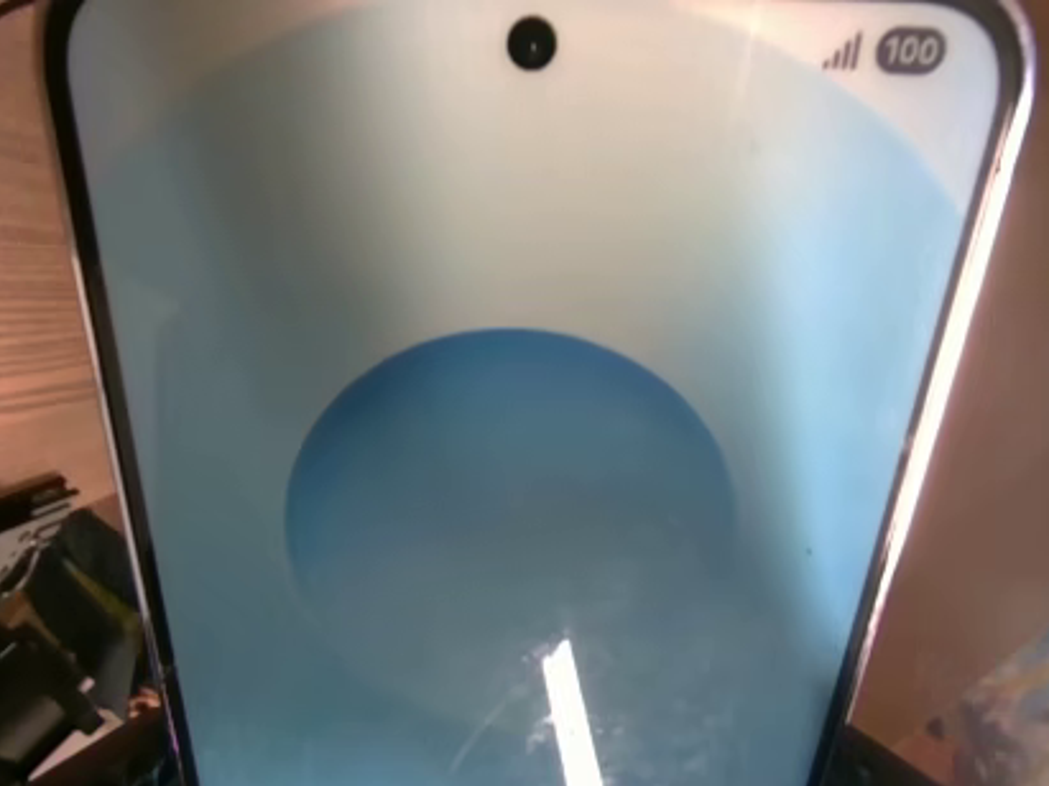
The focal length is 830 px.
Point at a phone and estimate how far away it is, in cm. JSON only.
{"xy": [532, 256], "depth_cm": 7.1}
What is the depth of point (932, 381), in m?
0.073
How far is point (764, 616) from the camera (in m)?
0.084
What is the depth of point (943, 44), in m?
0.061
